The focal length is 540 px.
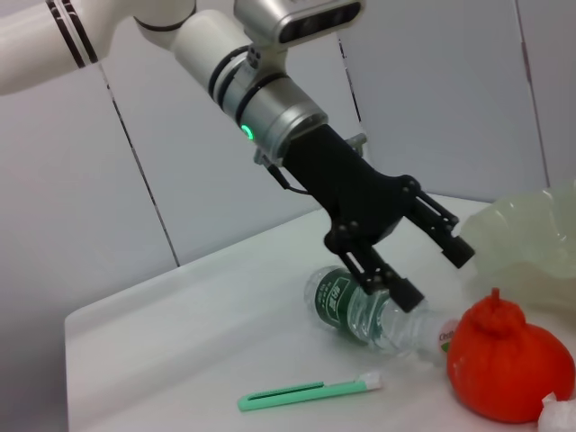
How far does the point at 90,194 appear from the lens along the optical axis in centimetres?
88.5

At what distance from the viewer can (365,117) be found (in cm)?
101.1

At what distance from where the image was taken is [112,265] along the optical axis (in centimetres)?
91.7

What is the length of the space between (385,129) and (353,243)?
23.85 inches

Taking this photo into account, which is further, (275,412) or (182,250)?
(182,250)

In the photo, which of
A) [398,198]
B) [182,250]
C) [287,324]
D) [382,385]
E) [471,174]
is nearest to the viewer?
[398,198]

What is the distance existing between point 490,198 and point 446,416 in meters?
0.462

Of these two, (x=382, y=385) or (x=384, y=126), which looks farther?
(x=384, y=126)

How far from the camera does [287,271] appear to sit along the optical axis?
30.45 inches

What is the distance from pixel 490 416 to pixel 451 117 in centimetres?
51.8

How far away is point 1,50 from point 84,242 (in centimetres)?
52.6

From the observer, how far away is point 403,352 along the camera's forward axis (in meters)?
0.495

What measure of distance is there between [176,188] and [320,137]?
0.564 m

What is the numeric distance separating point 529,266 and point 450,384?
0.193m

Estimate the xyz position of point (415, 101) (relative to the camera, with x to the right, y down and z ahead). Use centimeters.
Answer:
(19.1, -18.2, 86.0)

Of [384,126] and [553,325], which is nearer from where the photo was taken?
[553,325]

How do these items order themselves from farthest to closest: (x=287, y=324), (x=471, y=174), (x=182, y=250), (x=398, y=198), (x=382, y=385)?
(x=182, y=250) → (x=471, y=174) → (x=287, y=324) → (x=382, y=385) → (x=398, y=198)

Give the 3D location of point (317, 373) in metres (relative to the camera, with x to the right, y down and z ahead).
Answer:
(0.021, 0.144, 0.504)

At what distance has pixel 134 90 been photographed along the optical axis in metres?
0.881

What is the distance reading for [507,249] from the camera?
1.907 feet

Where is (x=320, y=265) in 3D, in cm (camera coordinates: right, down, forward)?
(3.7, 6.8, 75.5)

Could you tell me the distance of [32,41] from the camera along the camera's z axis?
1.357ft

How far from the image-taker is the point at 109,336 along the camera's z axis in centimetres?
73.9
